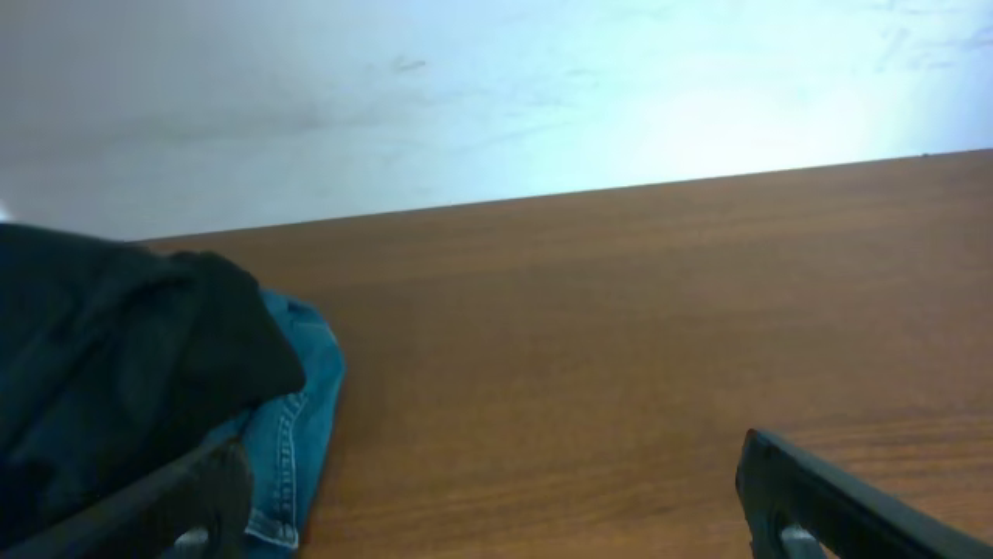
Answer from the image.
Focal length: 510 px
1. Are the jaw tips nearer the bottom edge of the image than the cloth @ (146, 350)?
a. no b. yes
b. yes
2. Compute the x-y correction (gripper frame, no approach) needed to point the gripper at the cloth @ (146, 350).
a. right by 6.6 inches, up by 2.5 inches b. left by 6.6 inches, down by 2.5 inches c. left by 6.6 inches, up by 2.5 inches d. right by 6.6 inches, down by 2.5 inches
b. left by 6.6 inches, down by 2.5 inches
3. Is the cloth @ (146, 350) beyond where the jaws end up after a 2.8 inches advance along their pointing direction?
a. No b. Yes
b. Yes
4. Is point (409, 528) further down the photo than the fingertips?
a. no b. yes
b. yes
